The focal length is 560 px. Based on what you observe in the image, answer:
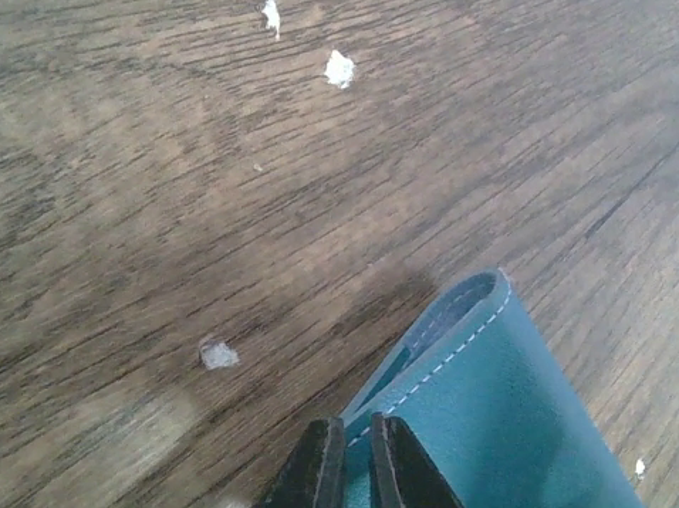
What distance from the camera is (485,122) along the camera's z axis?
0.14 m

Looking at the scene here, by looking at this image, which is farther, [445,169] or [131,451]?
[445,169]

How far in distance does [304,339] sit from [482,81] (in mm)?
81

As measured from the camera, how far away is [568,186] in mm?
159

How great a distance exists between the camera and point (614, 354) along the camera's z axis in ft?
0.55

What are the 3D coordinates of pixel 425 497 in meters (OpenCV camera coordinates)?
(0.010, 0.028, 0.065)

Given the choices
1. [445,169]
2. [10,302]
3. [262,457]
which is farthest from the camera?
[445,169]

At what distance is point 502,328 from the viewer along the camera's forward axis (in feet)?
0.36

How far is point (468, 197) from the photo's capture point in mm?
136

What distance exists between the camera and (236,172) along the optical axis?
104mm

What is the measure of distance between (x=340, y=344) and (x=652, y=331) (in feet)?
0.40

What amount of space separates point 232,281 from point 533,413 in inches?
2.60

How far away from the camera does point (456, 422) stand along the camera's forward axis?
4.14 inches

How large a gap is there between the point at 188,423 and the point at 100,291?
2.7 centimetres

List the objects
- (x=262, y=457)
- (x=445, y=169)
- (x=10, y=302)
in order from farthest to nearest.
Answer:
(x=445, y=169)
(x=262, y=457)
(x=10, y=302)

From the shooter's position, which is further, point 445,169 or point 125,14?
point 445,169

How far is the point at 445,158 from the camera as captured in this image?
133 millimetres

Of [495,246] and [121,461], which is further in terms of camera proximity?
[495,246]

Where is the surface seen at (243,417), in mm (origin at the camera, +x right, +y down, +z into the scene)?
(-17, 30, 102)

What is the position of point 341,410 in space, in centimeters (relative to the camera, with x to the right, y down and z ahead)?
(0.0, 3.2, 11.3)

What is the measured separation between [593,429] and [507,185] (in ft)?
0.21

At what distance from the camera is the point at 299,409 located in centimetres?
10.8

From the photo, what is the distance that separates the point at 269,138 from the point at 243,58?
1.6 cm
